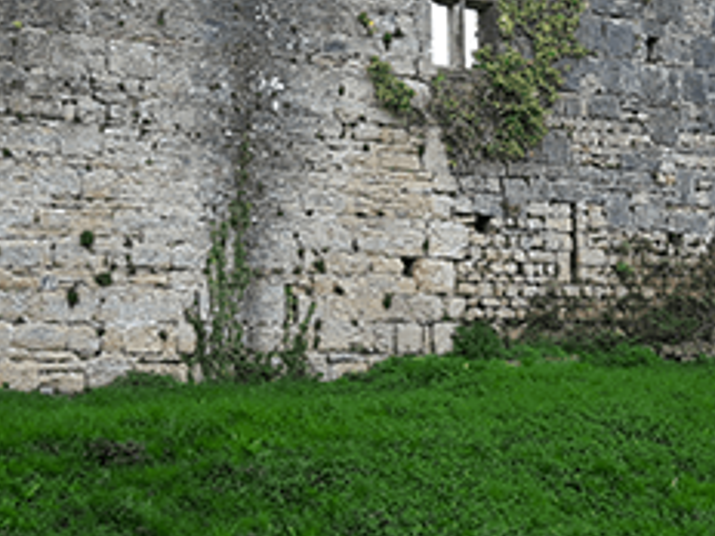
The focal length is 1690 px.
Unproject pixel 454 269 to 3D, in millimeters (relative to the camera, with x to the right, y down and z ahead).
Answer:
(987, 16, 17145)

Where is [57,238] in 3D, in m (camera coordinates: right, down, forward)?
(-2.68, -0.27, 15.47)

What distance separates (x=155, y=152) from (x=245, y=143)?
2.93ft

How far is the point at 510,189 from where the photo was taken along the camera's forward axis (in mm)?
17511

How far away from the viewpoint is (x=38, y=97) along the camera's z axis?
50.9 ft

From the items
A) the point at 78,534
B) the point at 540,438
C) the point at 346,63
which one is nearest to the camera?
the point at 78,534

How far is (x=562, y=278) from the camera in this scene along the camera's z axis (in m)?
17.7

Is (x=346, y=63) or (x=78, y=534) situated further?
(x=346, y=63)

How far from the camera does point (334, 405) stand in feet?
47.0

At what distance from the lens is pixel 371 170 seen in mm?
16871

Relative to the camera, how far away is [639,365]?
17390 mm

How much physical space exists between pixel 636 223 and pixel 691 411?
3377mm

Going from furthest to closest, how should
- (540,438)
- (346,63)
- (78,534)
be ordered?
(346,63) → (540,438) → (78,534)

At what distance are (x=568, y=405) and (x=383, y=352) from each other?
98.4 inches

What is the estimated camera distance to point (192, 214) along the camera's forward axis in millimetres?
16032

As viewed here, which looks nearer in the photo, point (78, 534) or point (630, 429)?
point (78, 534)

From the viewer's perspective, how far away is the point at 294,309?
1634cm

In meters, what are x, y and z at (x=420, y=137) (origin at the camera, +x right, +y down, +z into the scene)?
(0.64, -1.33, 17.14)

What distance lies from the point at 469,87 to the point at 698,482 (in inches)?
214

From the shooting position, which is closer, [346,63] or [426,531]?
[426,531]

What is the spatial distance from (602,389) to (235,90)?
14.8 ft

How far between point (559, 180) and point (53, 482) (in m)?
7.57

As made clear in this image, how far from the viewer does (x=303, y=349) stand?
16.3 metres
